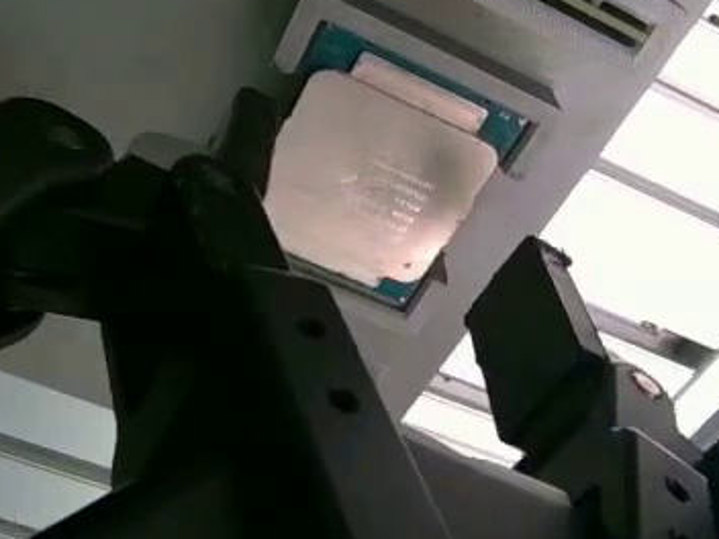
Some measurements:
Prompt: Of the two, the spot at pixel (564, 464) and the spot at pixel (364, 133), which is closest to the camera?
A. the spot at pixel (564, 464)
B. the spot at pixel (364, 133)
Response: A

Prompt: how far between the spot at pixel (364, 133) and the cpu located at (374, 188)
(Unit: centimetres)
Response: 1.3 centimeters.

Prompt: Is the camera closer to the spot at pixel (178, 368) than to the cpu located at (374, 188)?
A. No
B. Yes
Response: B

Prompt: Could you estimate how far the spot at pixel (595, 11) is from the camera?
A. 69.5 centimeters
B. 40.2 centimeters
C. 13.5 centimeters
D. 23.3 centimeters
Response: C

Prompt: From this vantage point, how far off is the spot at pixel (403, 13)?
A. 16.2 centimeters
B. 34.5 centimeters
C. 73.1 centimeters
D. 155.2 centimeters
Response: A

Prompt: Give me the range from the camera to the spot at pixel (489, 21).
A. 24.5 centimeters
B. 7.2 centimeters
C. 16.3 centimeters
D. 10.9 centimeters
Response: C

